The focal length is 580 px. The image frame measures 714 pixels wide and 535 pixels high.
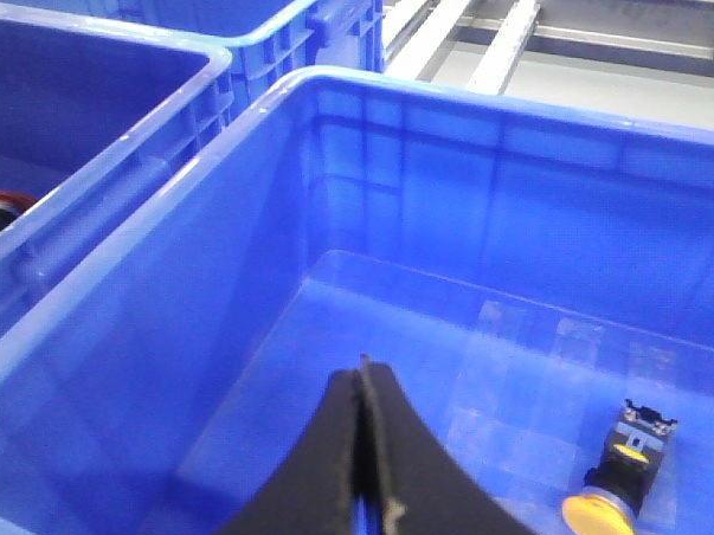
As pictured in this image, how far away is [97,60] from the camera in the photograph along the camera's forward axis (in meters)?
0.450

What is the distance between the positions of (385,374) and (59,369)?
18.8cm

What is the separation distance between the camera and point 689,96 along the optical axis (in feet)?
2.742

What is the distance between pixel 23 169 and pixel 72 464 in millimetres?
409

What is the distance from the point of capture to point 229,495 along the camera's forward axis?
0.348 metres

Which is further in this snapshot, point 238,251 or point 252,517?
point 238,251

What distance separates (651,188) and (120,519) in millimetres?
350

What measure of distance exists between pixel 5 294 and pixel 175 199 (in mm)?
91

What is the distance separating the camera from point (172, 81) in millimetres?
434

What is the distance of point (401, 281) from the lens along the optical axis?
0.463 meters

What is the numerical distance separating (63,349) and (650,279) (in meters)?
0.349

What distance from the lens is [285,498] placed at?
0.072 meters

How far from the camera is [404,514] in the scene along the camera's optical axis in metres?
0.068

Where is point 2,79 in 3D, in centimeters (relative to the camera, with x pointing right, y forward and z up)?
(-31.1, 50.9, 16.5)

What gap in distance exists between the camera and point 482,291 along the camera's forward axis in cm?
45.2

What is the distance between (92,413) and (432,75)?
0.631 m

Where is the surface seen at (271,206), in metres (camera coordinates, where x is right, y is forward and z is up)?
(-0.056, 0.384, 0.040)

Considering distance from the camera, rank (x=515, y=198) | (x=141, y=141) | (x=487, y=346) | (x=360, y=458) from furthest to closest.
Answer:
(x=487, y=346) → (x=515, y=198) → (x=141, y=141) → (x=360, y=458)

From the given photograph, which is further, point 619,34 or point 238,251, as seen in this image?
point 619,34

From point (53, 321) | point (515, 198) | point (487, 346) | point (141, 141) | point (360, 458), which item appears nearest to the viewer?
point (360, 458)

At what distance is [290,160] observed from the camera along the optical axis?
392 millimetres

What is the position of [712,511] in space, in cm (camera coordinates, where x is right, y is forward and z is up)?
(20.0, 33.7, -13.8)
